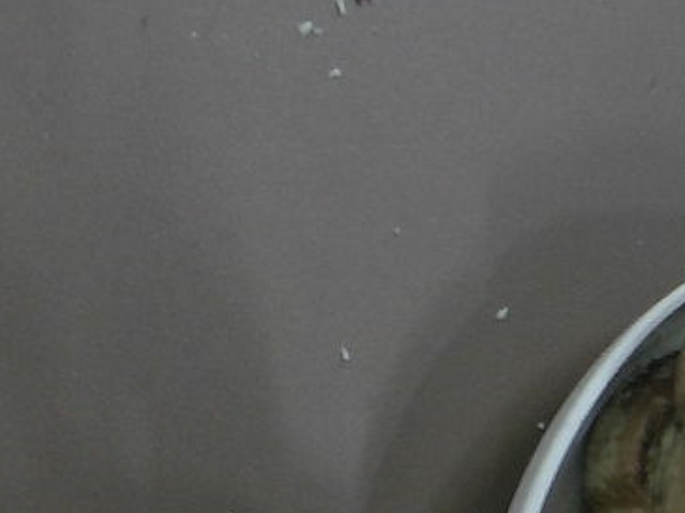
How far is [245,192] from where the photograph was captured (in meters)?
0.18

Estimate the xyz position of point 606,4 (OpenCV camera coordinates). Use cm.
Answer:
(6.7, -6.4, 22.1)

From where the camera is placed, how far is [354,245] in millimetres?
189

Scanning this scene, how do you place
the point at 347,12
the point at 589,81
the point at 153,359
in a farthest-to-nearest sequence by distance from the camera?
1. the point at 589,81
2. the point at 347,12
3. the point at 153,359

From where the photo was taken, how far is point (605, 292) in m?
0.21

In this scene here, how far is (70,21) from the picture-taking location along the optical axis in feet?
0.56

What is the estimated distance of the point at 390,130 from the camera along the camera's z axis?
0.20 m

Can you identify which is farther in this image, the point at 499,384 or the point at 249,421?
the point at 499,384

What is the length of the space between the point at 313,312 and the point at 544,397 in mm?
60

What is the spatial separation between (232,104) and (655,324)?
3.93 inches

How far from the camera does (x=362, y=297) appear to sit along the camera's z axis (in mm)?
188

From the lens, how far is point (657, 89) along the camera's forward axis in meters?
0.22

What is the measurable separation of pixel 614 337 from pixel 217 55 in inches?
4.52

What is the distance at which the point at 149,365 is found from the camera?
0.17 meters

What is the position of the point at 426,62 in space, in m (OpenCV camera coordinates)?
(0.019, -0.044, 0.200)

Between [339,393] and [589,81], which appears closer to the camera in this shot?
[339,393]

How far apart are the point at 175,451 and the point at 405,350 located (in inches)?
2.09

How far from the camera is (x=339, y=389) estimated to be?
18.4cm

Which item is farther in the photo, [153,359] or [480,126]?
[480,126]

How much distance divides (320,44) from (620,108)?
0.08m

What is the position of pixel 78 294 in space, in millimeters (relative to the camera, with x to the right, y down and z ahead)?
(-50, 7, 167)

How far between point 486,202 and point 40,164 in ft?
0.32

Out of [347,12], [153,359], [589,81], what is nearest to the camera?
[153,359]
